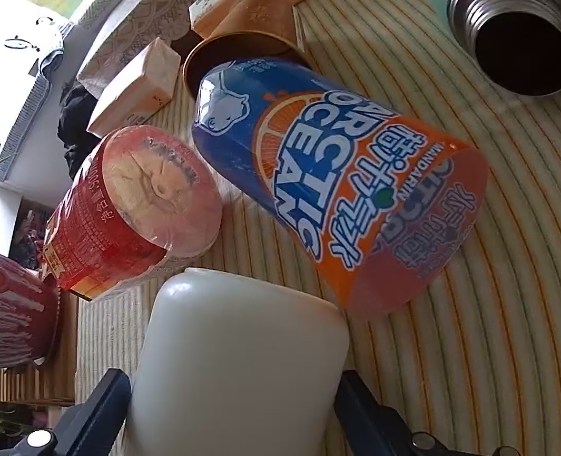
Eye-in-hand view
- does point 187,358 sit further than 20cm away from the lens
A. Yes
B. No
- B.
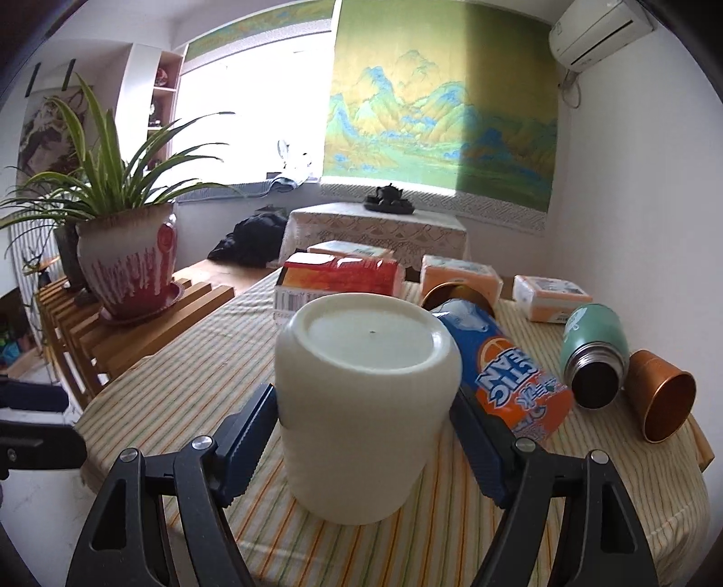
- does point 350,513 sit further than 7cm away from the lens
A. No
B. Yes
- B.
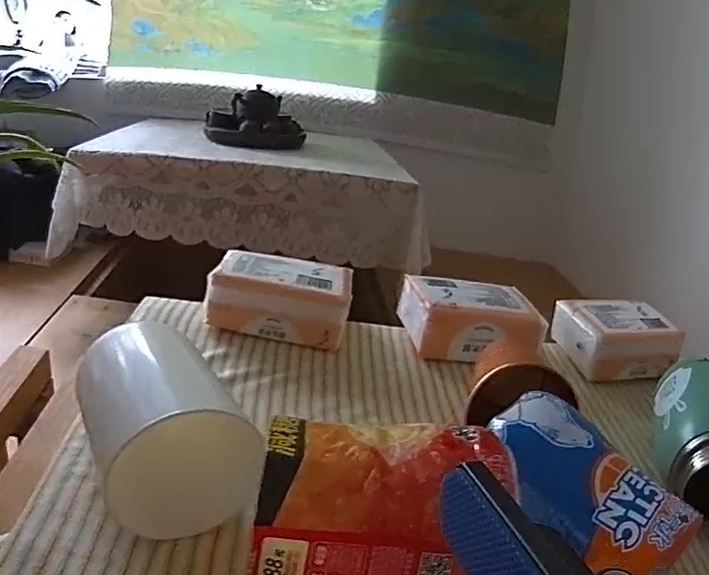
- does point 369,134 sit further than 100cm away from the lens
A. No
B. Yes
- B.
